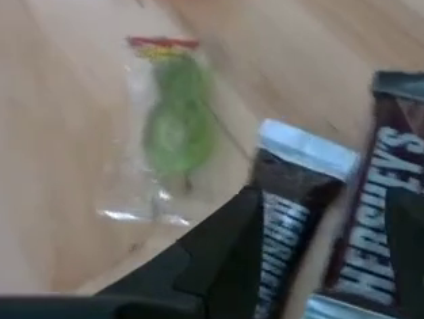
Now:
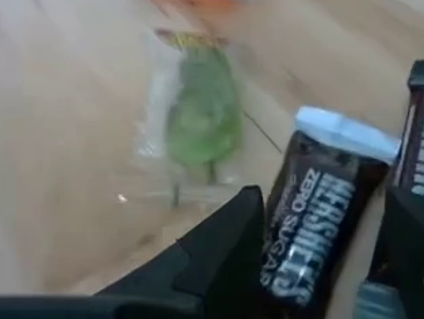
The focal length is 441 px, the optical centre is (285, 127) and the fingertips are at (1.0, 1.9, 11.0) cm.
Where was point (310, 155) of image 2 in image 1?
[273, 172]
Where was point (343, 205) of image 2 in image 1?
[297, 228]
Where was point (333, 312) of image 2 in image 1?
out of view
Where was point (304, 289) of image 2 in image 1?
[259, 306]
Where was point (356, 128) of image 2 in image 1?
[316, 143]
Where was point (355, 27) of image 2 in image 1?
[328, 17]
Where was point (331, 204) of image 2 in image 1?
[285, 228]
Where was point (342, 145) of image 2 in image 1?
[301, 162]
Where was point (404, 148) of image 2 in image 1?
[361, 163]
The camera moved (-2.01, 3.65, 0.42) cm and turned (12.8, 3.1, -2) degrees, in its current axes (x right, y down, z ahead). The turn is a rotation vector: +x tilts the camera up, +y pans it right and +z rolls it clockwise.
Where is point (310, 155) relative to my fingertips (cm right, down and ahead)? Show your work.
In image 1: (273, 172)
Lens distortion: small
Corrected for the turn = (273, 172) rotated by (-12.8, -3.1, 2) degrees = (244, 275)
Disparity in y = 275 - 155 = 120 px
Pixels from centre = 275 - 127 = 148 px
Depth = (focal length * move down - pixels from centre * move ahead) / disparity = (441 * 3.65 - 148 * 0.42) / 120 = (1609.65 - 62.16) / 120 = 1547.49 / 120 = 12.9 cm
Right of the camera = (x - centre x) * depth / focal length = (310 - 285) * 12.9 / 441 = 0.7 cm
Down from the camera = (y - centre y) * depth / focal length = (155 - 127) * 12.9 / 441 = 0.8 cm
Offset = (right, down, depth) - fingertips = (0.7, 0.8, 12.9) - (1.0, 1.9, 11.0) = (-0.3, -1.1, 1.9) cm
Would the fingertips close on that exact spot? no
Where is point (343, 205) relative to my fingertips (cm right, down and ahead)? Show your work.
In image 1: (297, 228)
Lens distortion: small
Corrected for the turn = (297, 228) rotated by (-12.8, -3.1, 2) degrees = (267, 339)
Disparity in y = 339 - 205 = 134 px
Pixels from centre = 339 - 127 = 212 px
Depth = (focal length * move down - pixels from centre * move ahead) / disparity = (441 * 3.65 - 212 * 0.42) / 134 = (1609.65 - 89.04) / 134 = 1520.61 / 134 = 11.3 cm
Right of the camera = (x - centre x) * depth / focal length = (343 - 285) * 11.3 / 441 = 1.5 cm
Down from the camera = (y - centre y) * depth / focal length = (205 - 127) * 11.3 / 441 = 2.0 cm
Offset = (right, down, depth) - fingertips = (1.5, 2.0, 11.3) - (1.0, 1.9, 11.0) = (0.5, 0.1, 0.3) cm
Would the fingertips close on that exact spot? yes
